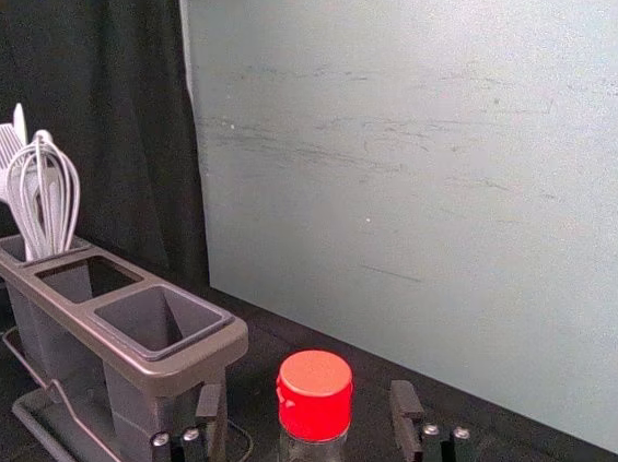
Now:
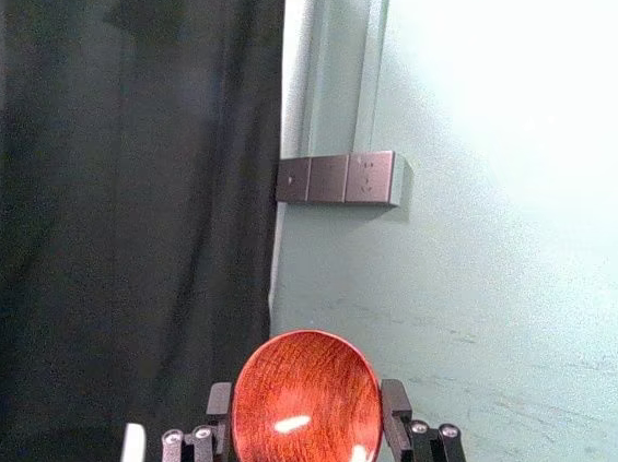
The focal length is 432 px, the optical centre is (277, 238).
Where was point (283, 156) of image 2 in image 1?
out of view
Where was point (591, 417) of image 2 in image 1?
[456, 120]
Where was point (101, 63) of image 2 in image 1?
out of view
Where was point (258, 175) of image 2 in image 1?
out of view
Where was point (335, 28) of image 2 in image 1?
out of view
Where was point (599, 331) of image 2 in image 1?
[465, 39]
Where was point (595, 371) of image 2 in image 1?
[460, 79]
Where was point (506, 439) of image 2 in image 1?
[394, 158]
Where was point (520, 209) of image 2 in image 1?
out of view
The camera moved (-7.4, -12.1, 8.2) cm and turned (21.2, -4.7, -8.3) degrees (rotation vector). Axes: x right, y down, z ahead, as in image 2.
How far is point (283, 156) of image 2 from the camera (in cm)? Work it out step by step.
In image 1: out of view, so can't triangulate
Estimated depth ~ 89.8 cm
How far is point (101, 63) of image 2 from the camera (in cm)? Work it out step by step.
In image 1: out of view, so can't triangulate
Estimated depth ~ 72.5 cm
